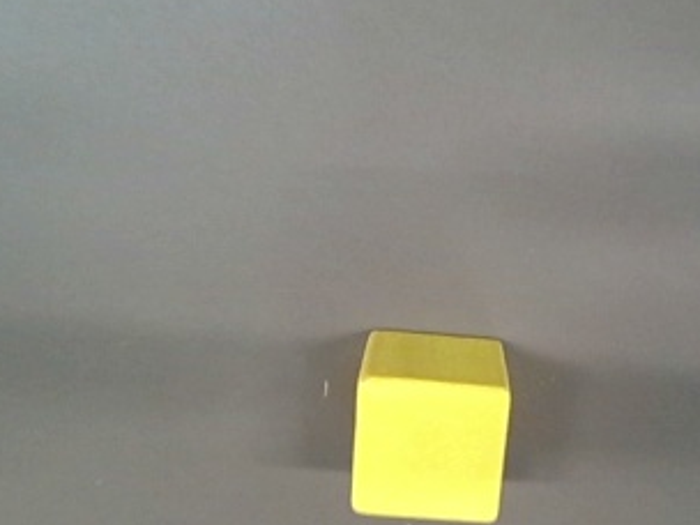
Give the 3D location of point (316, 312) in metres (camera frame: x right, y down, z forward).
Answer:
(-0.011, 0.018, 0.329)

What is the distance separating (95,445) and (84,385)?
0.02m

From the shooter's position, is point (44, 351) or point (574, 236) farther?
point (44, 351)

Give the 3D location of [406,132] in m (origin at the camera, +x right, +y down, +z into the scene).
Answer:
(0.020, -0.045, 0.309)

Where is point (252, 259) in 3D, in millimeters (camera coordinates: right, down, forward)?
(-34, -1, 327)

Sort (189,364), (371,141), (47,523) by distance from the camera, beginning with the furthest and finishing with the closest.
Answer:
(47,523)
(189,364)
(371,141)

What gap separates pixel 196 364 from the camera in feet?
1.11

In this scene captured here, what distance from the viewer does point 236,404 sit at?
34.2 cm

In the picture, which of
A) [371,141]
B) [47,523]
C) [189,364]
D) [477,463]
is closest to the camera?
[477,463]

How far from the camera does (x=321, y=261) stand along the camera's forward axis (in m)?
0.32

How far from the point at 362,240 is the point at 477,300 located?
47 millimetres

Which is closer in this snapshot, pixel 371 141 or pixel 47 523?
pixel 371 141

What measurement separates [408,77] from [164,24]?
0.08 m

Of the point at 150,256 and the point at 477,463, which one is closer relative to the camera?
the point at 477,463

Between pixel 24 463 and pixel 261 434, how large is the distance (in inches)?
3.62

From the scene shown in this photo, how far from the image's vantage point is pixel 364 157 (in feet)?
1.03

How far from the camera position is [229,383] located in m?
0.34

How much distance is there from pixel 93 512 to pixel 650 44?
0.892 feet

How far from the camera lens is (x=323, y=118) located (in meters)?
0.31

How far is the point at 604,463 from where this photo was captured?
0.33m

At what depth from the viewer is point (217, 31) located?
308mm

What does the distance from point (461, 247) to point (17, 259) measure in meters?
0.16

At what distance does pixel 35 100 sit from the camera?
1.051 feet
